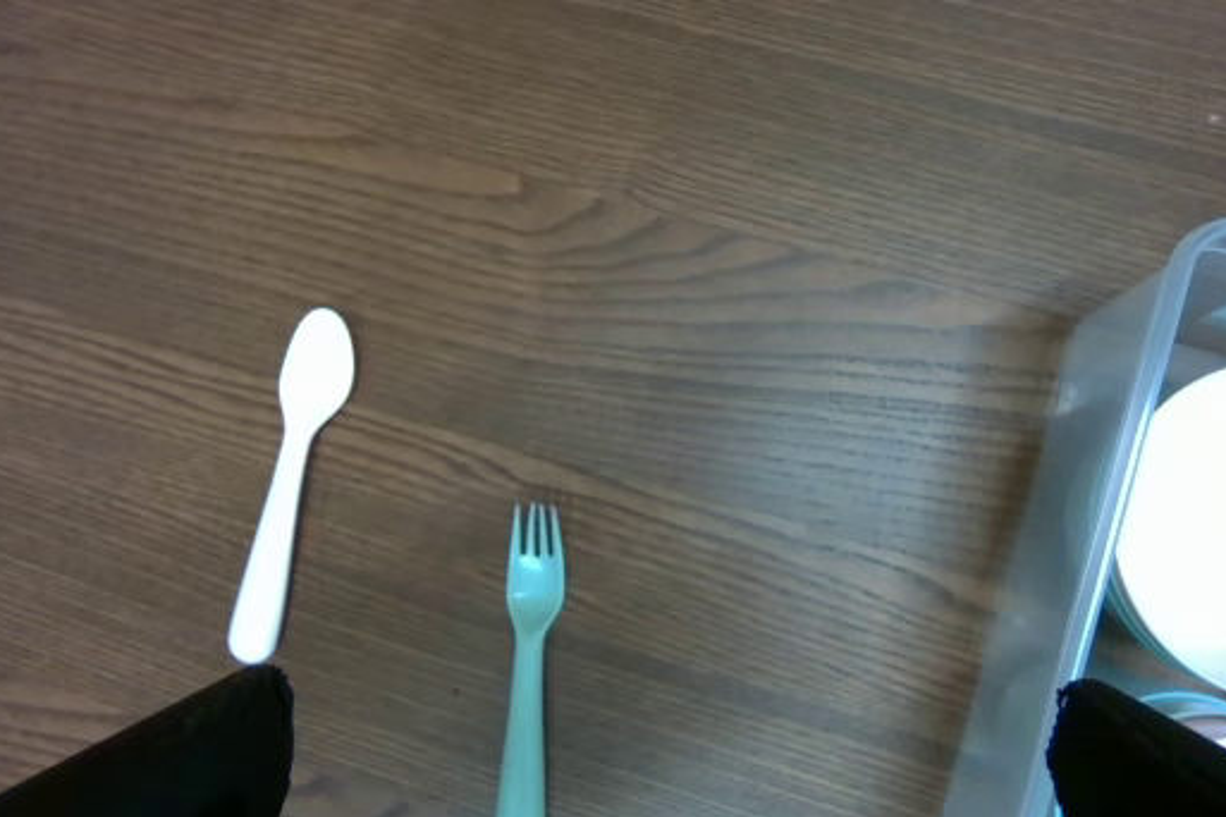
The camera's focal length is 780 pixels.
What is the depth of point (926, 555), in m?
0.339
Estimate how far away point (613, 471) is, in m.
0.346
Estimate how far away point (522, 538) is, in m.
0.344
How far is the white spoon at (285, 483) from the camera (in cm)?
34.3
